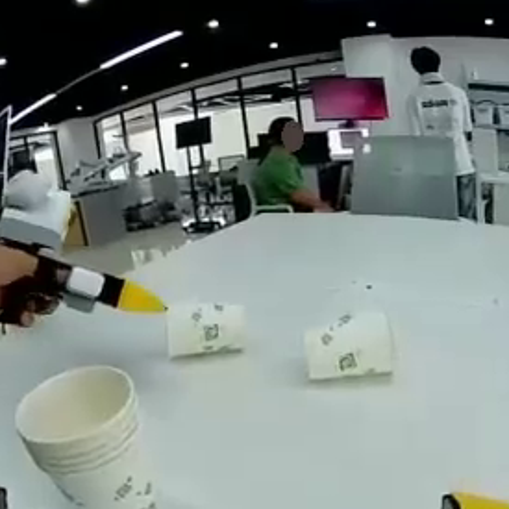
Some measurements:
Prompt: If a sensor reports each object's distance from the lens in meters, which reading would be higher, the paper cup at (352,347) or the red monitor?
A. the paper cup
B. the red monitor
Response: B. the red monitor

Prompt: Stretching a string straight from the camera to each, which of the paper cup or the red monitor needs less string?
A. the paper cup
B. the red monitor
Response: A. the paper cup

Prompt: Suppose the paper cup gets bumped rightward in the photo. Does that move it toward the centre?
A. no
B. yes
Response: A. no

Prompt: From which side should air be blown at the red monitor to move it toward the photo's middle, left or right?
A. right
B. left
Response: A. right

